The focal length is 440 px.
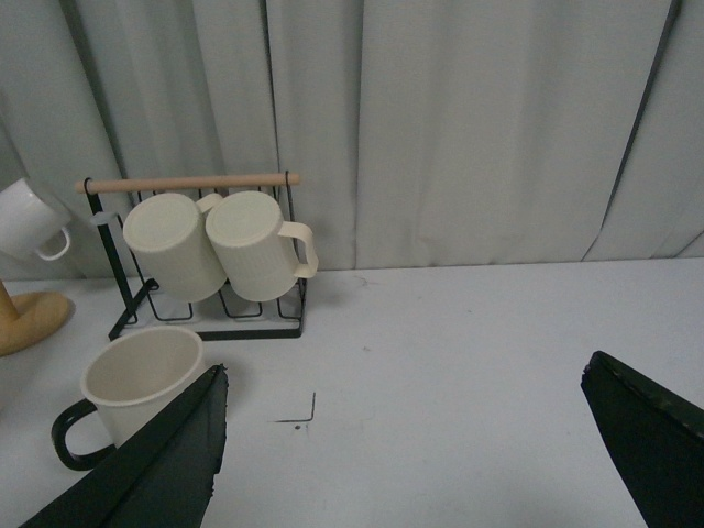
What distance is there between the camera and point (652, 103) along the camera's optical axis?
1.655ft

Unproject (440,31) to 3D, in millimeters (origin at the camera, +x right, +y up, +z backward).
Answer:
(92, 248, -453)

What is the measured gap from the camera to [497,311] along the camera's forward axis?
554 millimetres

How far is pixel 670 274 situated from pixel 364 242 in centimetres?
43.9

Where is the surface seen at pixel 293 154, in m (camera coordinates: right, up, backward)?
(-0.071, 0.137, -0.523)

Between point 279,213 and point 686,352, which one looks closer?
point 279,213

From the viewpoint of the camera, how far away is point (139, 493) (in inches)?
2.58

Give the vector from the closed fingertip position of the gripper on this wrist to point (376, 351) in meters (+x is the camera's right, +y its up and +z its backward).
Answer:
(0.019, -0.070, -0.396)

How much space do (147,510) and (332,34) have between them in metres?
0.477

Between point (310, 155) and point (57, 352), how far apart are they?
1.236 ft

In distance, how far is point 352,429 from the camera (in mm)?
403

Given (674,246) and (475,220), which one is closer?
(475,220)

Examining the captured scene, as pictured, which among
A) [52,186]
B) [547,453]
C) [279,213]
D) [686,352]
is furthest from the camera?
[52,186]

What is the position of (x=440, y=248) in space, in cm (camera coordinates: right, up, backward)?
(12.6, 3.0, -62.6)

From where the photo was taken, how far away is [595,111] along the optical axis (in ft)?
1.665

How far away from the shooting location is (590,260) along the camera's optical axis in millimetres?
649

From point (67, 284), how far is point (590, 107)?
0.739 metres

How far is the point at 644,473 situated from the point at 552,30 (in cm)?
50.3

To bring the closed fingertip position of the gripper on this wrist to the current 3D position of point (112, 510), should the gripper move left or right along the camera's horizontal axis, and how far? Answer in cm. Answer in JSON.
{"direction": "left", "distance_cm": 4.1}

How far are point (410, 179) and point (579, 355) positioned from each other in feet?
0.926

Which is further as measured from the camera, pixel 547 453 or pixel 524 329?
pixel 524 329

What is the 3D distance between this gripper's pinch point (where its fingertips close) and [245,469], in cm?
32.3

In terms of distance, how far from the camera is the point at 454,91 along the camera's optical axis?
0.490 m

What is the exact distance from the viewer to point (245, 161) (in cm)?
52.5

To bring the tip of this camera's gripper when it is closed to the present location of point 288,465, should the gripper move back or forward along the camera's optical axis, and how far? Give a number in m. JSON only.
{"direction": "forward", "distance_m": 0.272}

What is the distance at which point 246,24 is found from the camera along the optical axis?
43.9 centimetres

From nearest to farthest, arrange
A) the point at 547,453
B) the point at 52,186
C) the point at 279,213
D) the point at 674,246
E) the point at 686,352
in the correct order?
the point at 547,453, the point at 279,213, the point at 686,352, the point at 52,186, the point at 674,246
